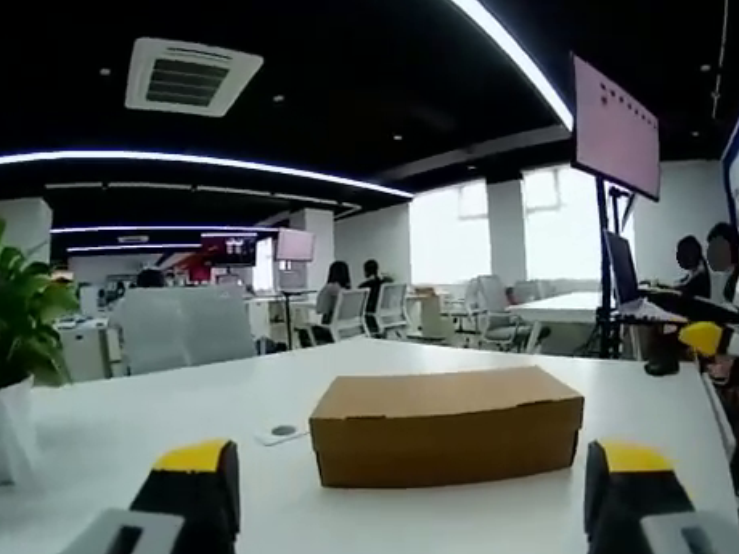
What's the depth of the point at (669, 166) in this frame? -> Somewhere near 307.5 cm.
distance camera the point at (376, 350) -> The depth is 110.5 cm.
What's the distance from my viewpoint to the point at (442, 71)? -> Its depth is about 259.1 cm.
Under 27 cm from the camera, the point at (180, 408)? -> no
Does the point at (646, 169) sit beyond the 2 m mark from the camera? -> no
